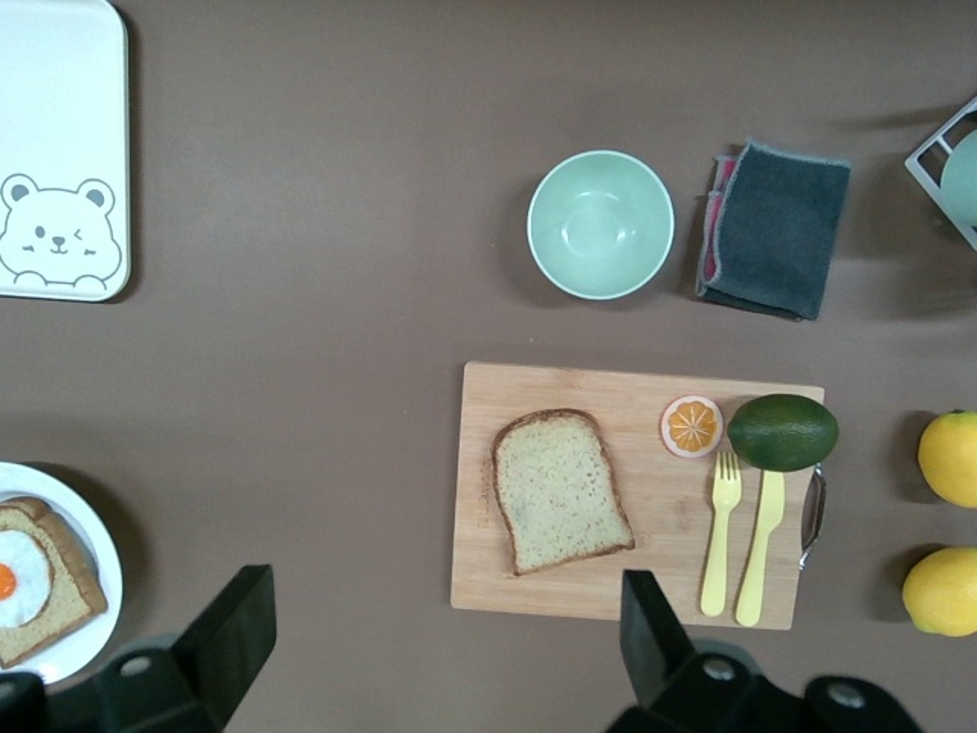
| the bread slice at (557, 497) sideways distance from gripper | right by 2.9 in |
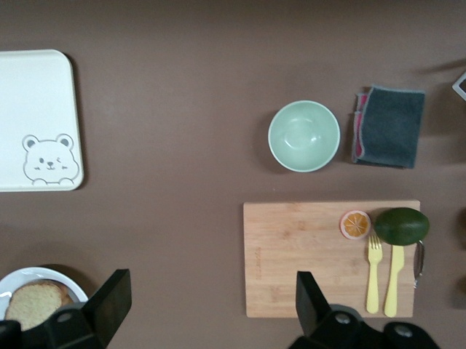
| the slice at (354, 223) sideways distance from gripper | right by 9.5 in |
